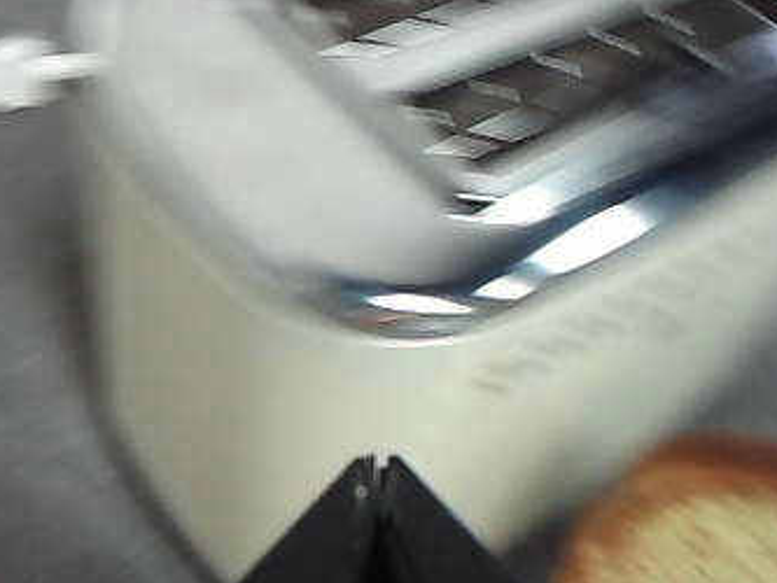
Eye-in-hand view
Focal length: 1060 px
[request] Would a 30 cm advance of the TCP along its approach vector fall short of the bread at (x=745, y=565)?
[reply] no
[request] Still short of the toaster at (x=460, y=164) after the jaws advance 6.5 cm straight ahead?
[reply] yes
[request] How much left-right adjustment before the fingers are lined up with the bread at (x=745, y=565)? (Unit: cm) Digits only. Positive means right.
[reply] 9
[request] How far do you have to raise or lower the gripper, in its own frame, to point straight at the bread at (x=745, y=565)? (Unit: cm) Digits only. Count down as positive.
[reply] 9
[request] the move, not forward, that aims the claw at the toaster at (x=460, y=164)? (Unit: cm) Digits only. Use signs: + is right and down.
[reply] [2, -1]
